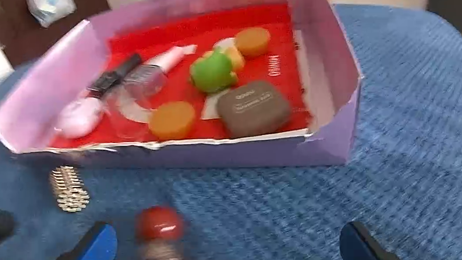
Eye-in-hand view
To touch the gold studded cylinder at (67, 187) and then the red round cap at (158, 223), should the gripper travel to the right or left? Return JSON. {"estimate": "right"}
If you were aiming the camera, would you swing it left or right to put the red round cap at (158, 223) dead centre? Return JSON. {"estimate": "left"}
